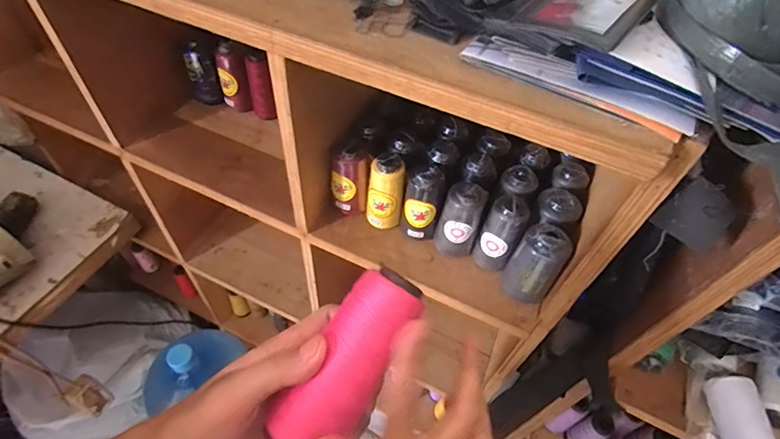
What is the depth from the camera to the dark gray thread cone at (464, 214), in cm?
53.2
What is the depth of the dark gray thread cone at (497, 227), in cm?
52.0
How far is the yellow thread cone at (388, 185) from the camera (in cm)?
55.0
